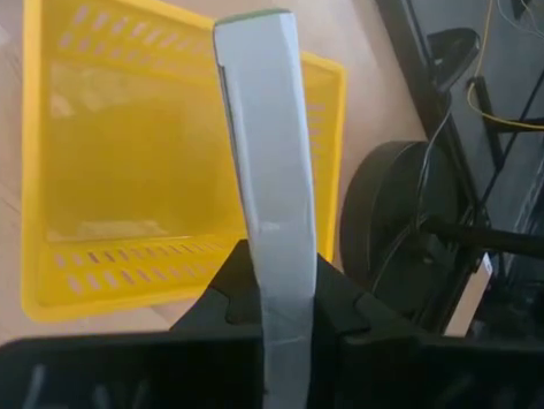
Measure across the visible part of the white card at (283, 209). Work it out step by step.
True size ≈ 1.3 cm
Opposite edges: (244, 213), (314, 206)
Size in the image = √((314 - 244)² + (213 - 206)²) = 70 px
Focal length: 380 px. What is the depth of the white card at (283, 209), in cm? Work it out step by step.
Depth = focal length × true size / size in the image = 380 × 1.3 / 70 = 7.1 cm
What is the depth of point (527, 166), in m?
3.264
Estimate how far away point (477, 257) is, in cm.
43.2
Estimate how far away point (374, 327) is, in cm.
6.2
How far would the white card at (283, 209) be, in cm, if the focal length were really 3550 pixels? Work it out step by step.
Depth = focal length × true size / size in the image = 3550 × 1.3 / 70 = 65.9 cm
